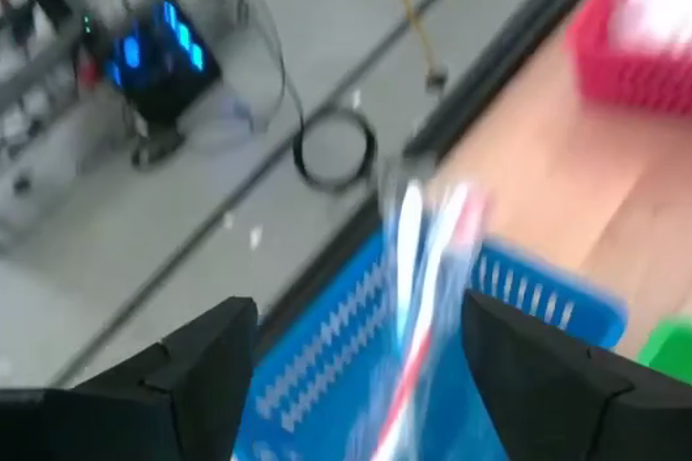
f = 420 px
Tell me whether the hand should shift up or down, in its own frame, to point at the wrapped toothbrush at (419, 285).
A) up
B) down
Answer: B) down
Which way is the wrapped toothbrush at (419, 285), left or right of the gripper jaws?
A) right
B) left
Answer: A) right
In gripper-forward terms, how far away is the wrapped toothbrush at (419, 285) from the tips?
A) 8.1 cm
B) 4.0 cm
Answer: A) 8.1 cm
